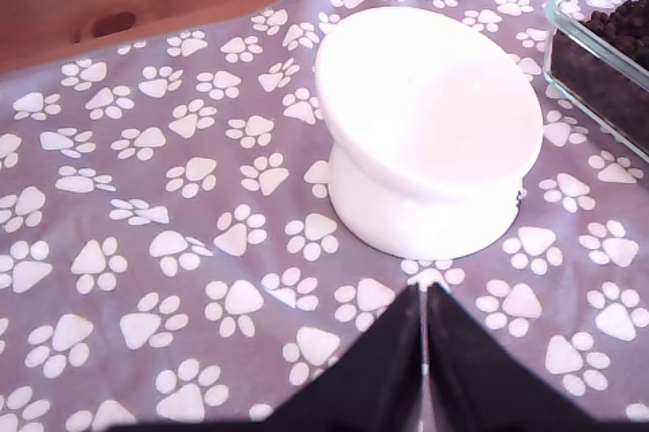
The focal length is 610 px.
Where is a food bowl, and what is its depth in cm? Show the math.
Position in the image: (420, 128)
Edge pixels: (417, 9), (447, 258)
Size in pixels = sqrt((447 - 417)^2 + (258 - 9)^2) = 251 px
Actual size: about 14.8 cm
Distance = focal length * actual size / size in pixels = 610 * 14.8 / 251 = 36.0 cm
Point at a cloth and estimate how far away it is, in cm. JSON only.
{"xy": [240, 80], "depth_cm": 44.1}
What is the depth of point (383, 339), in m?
0.103
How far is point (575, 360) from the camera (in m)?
0.301
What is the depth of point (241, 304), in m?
0.301
